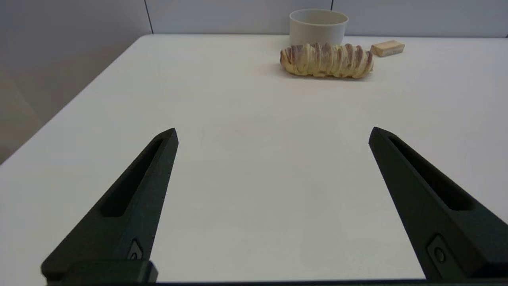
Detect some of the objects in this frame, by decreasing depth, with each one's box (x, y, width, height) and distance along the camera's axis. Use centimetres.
small wooden block: [370, 41, 35, 16]; 48.9 cm
white cup: [289, 9, 59, 36]; 45.5 cm
striped bread roll: [280, 43, 93, 35]; 40.7 cm

